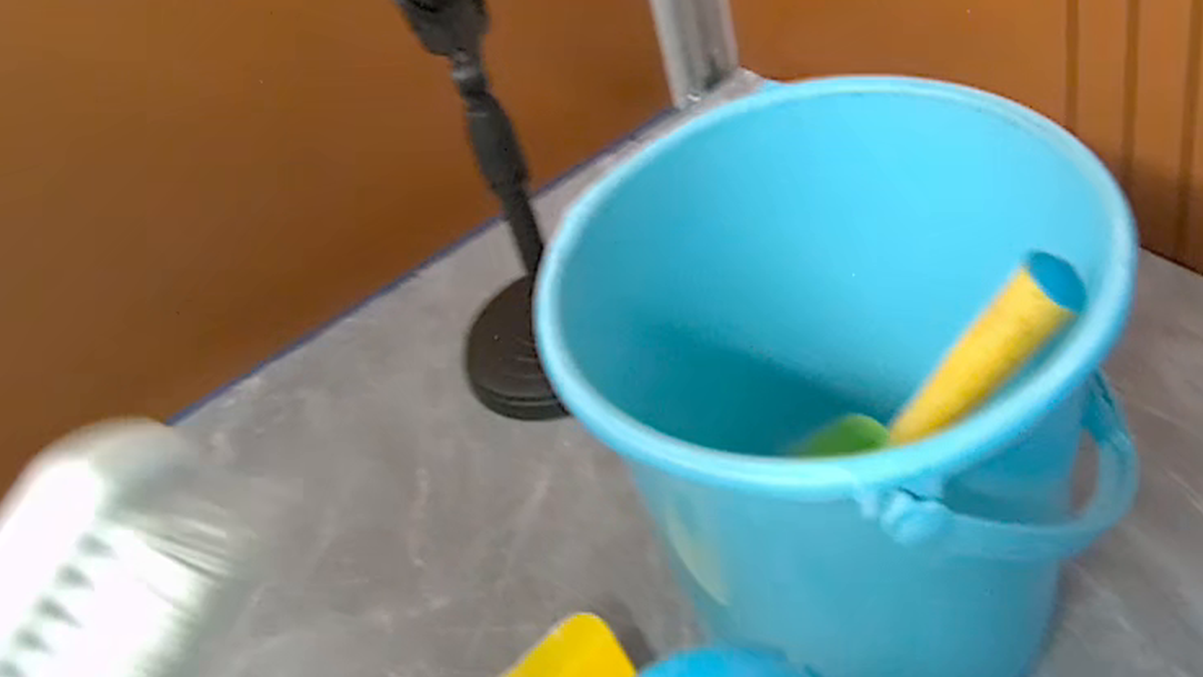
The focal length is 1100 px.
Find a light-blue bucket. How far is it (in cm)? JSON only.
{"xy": [778, 261], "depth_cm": 49.1}
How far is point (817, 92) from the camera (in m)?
0.469
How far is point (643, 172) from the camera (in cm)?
44.7
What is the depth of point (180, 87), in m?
0.653
